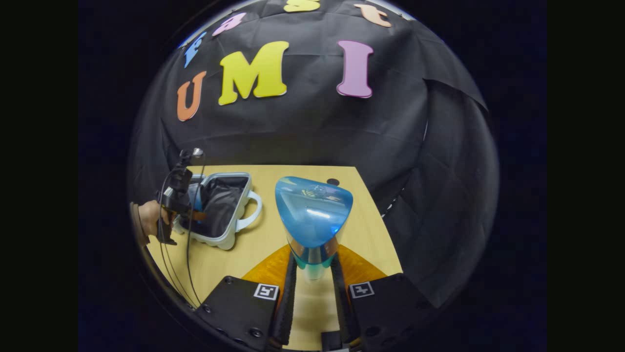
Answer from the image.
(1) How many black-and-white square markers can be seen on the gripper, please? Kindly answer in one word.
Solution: Two
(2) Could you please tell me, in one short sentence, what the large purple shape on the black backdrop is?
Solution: It is a cut-out letter I.
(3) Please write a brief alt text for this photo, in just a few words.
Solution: Gripper holding a shiny blue object above a table
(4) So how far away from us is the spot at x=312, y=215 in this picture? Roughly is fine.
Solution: 72 mm
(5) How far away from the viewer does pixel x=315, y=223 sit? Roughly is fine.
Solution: 71 mm
